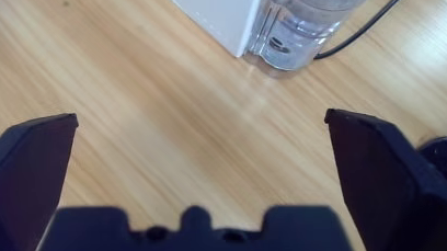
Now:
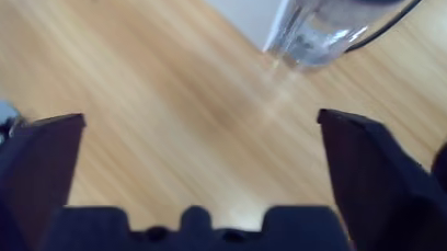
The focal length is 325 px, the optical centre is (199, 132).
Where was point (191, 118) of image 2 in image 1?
[164, 124]
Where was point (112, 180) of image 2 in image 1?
[77, 189]
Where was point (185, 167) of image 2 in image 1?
[157, 174]
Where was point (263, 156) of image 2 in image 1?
[239, 161]
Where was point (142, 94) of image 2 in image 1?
[113, 99]
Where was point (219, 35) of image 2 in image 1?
[193, 41]
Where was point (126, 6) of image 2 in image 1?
[98, 11]
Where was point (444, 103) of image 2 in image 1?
[413, 109]
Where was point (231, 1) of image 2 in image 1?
[205, 5]
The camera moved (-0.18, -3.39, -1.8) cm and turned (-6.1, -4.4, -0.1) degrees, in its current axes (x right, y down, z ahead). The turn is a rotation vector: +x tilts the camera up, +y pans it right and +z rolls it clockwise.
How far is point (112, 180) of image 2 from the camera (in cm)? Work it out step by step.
In image 1: (77, 189)
Lens distortion: small
With the camera's turn undone = (77, 189) rotated by (6.1, 4.4, 0.1) degrees = (106, 153)
Parallax in y = 153 - 180 = -27 px
Pixels from centre = 153 - 132 = 21 px
Depth = (focal length · move down - pixels from centre · move ahead) / parallax = (325 · (-3.39) - 21 · (-1.8)) / (-27) = (-1101.75 - (-37.8)) / (-27) = -1063.95 / (-27) = 39.4 cm
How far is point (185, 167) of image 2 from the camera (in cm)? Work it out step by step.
In image 1: (157, 174)
Lens distortion: small
With the camera's turn undone = (157, 174) rotated by (6.1, 4.4, 0.1) degrees = (182, 139)
Parallax in y = 139 - 167 = -28 px
Pixels from centre = 139 - 132 = 7 px
Depth = (focal length · move down - pixels from centre · move ahead) / parallax = (325 · (-3.39) - 7 · (-1.8)) / (-28) = (-1101.75 - (-12.6)) / (-28) = -1089.15 / (-28) = 38.9 cm
